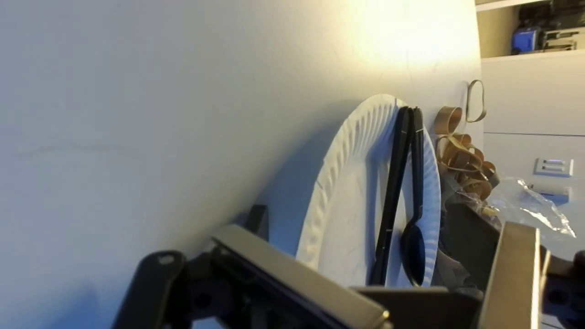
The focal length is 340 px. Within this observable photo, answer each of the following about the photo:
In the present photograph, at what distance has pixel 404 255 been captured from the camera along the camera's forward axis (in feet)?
0.923

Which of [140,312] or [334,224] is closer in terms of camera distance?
[140,312]

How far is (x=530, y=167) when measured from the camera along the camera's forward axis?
129.0cm

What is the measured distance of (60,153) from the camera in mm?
93

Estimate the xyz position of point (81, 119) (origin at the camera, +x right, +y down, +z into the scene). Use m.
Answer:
(-0.061, -0.013, 0.096)

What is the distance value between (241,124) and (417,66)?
210 millimetres

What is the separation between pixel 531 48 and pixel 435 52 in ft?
18.451

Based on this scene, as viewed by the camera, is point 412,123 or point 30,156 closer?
point 30,156

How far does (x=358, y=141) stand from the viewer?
0.198 meters

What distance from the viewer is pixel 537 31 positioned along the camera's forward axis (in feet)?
15.489

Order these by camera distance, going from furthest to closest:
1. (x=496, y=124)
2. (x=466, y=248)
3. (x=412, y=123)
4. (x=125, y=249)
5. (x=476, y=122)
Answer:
(x=496, y=124)
(x=476, y=122)
(x=412, y=123)
(x=466, y=248)
(x=125, y=249)

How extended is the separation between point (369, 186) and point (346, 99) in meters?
0.064

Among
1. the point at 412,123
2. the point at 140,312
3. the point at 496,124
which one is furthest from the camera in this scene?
the point at 496,124

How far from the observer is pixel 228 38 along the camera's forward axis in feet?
0.437

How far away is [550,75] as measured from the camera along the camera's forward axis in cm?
156.7

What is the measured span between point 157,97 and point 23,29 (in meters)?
0.038

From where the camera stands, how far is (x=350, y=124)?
0.180 meters

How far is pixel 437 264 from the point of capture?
35.7 centimetres

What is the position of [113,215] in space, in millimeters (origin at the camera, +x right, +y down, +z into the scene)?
(-57, 16, 106)

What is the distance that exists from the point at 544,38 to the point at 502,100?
4292 millimetres

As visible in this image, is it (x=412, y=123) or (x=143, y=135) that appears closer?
(x=143, y=135)

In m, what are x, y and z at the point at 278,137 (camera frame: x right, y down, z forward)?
(-0.008, -0.014, 0.161)

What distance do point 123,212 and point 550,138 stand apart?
1.637 m
